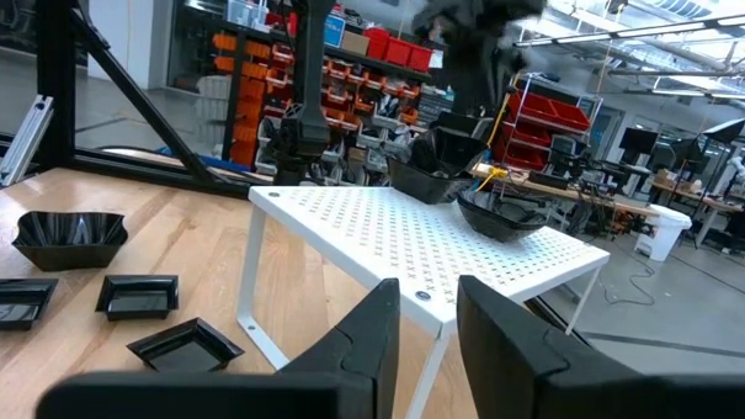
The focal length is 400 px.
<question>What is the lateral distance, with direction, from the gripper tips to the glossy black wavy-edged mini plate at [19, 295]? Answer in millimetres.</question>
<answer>317mm left.</answer>
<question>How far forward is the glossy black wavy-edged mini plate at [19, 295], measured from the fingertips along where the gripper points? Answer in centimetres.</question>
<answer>18.9cm.</answer>
